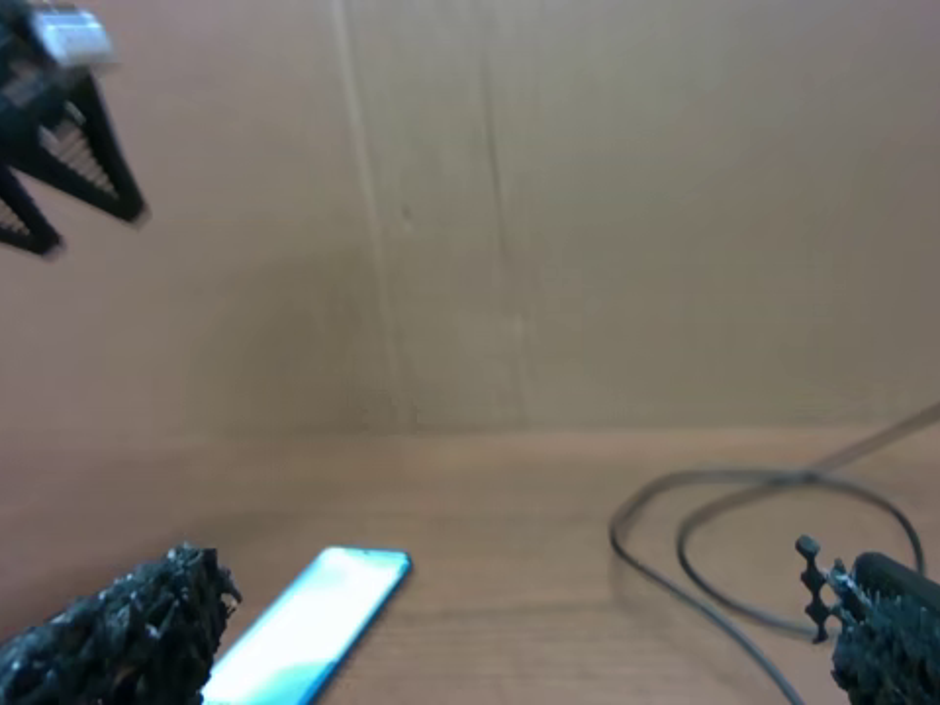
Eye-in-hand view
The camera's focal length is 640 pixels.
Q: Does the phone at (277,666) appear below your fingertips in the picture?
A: yes
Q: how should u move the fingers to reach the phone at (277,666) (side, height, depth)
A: left 0.156 metres, then down 0.254 metres, then forward 0.188 metres
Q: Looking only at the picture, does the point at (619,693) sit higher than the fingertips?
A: no
